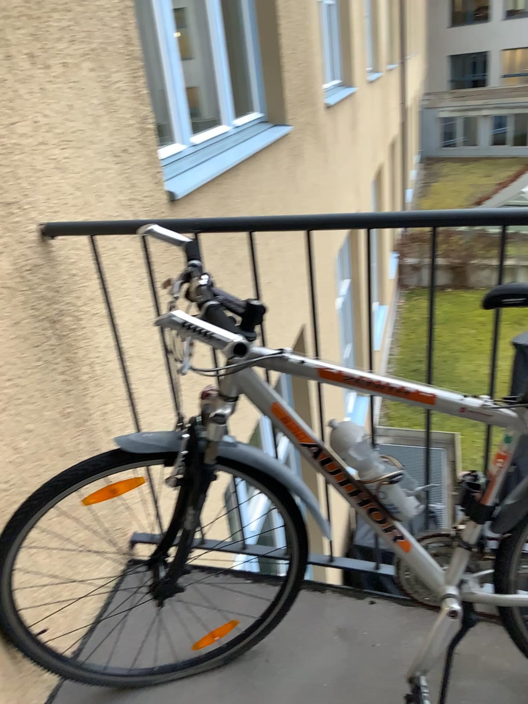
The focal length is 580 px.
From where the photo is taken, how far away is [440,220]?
3.62 ft

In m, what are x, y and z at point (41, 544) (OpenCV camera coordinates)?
(-0.52, 0.47, 1.38)

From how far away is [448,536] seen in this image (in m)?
1.23

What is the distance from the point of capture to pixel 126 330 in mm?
1729

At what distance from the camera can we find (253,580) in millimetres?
1536

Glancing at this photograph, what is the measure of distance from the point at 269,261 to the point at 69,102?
212 centimetres

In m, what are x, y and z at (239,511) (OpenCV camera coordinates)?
(-0.05, 0.38, 1.34)

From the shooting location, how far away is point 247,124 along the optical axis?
10.6ft

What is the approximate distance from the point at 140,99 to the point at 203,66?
3.80ft

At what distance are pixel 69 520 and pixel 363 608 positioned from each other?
31.1 inches

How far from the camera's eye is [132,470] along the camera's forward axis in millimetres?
1611

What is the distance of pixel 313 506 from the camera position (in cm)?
125

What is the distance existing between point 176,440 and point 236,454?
0.12 meters

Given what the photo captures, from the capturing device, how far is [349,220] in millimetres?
1173

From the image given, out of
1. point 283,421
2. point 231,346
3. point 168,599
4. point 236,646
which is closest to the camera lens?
point 231,346

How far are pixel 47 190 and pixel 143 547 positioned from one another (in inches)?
33.3

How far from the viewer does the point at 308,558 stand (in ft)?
4.58

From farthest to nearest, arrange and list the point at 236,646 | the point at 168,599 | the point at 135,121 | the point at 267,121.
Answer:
1. the point at 267,121
2. the point at 135,121
3. the point at 168,599
4. the point at 236,646

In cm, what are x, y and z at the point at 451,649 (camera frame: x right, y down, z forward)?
(41, 66, 126)

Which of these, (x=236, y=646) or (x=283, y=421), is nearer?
(x=283, y=421)

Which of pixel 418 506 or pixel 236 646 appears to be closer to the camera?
pixel 418 506

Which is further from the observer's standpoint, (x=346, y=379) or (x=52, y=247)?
(x=52, y=247)

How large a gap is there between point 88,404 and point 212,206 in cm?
128
